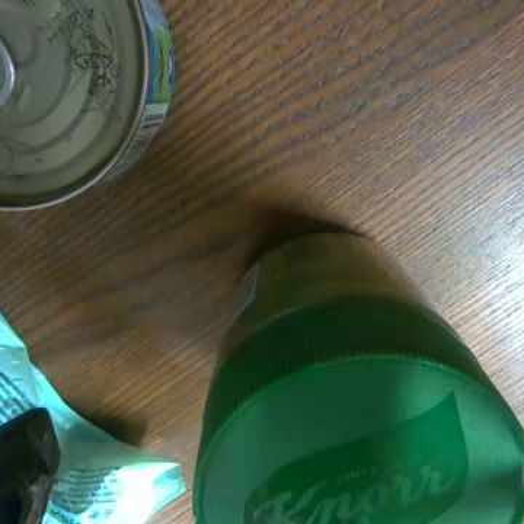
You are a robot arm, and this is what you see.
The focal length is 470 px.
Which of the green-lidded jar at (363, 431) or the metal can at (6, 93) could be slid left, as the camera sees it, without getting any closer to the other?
The metal can.
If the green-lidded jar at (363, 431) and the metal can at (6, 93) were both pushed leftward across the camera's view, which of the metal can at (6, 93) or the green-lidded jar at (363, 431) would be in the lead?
The metal can.
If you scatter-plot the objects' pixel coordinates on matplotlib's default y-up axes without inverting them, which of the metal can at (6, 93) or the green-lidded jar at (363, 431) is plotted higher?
The green-lidded jar.
